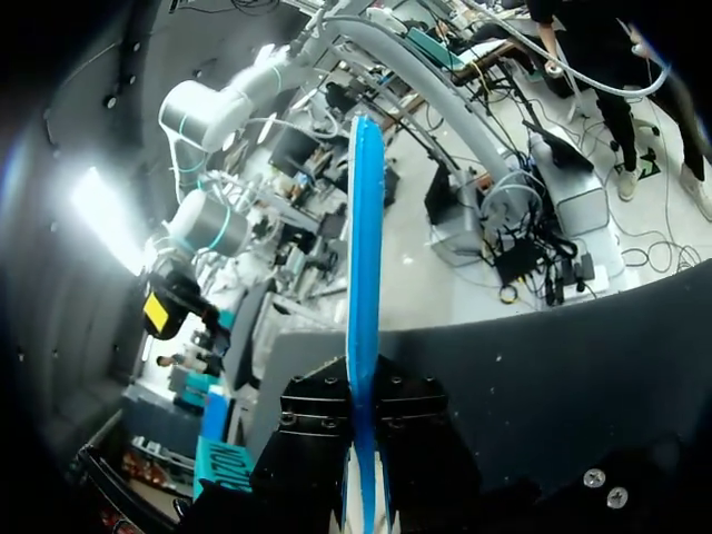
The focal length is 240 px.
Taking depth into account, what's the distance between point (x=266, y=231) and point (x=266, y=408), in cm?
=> about 310.5 cm
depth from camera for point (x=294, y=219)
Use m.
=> about 2.046 m
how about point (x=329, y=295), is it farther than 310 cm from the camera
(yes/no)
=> no
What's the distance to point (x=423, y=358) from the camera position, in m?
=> about 0.244 m
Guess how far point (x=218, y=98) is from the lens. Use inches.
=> about 12.2 in
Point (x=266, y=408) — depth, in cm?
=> about 51.8 cm
